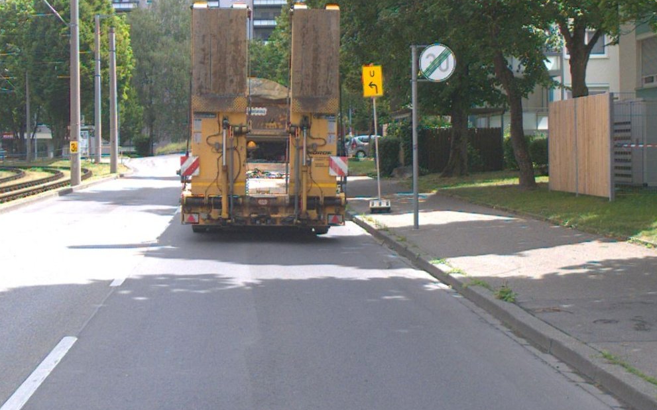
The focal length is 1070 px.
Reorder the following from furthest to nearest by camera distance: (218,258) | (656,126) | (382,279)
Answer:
(656,126)
(218,258)
(382,279)

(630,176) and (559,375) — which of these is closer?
(559,375)

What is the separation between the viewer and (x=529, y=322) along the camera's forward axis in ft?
29.9

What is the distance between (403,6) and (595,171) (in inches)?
235

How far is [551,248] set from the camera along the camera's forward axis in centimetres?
1433

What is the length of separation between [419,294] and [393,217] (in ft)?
31.2

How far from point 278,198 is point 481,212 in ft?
20.5

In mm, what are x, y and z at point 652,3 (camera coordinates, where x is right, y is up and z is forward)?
(5257, 3125, 17531)

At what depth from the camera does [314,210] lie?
16255mm

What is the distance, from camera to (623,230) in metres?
15.4

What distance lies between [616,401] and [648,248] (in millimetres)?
7619

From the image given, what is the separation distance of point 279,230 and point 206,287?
25.4 ft

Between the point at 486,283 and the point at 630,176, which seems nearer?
the point at 486,283

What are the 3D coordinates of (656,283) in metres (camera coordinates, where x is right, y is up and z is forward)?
(3.22, -0.73, 10.79)

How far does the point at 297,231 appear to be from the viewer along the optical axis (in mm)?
18706

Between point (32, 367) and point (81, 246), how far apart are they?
8.68 metres

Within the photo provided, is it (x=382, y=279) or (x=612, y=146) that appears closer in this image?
(x=382, y=279)

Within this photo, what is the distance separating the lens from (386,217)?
20.8 meters

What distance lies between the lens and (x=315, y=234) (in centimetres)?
1811

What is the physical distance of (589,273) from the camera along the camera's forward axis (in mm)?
11800

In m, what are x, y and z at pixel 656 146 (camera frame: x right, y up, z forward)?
(6.38, 1.11, 21.24)

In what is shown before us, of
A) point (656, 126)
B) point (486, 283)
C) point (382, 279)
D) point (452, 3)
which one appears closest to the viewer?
point (486, 283)

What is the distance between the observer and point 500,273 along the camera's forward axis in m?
12.1
